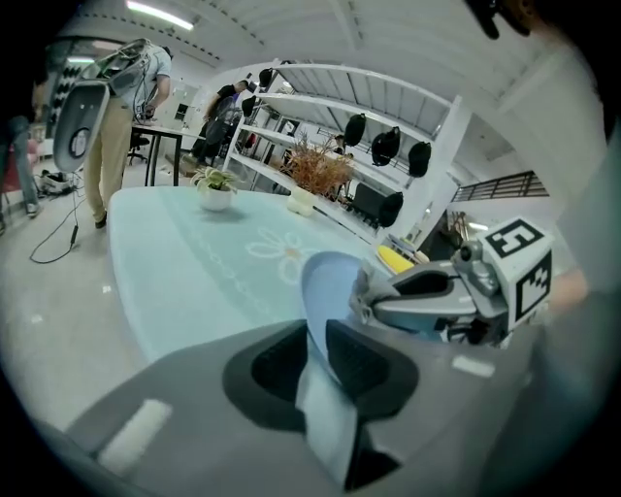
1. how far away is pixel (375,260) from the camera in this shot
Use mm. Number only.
460
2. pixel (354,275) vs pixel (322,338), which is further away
pixel (354,275)
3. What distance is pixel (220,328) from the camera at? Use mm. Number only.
99
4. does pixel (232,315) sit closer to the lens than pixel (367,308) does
yes
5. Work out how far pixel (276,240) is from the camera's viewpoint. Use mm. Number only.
264
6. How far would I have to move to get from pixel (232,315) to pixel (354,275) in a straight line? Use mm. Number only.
217
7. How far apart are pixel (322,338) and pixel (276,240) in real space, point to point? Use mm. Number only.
185
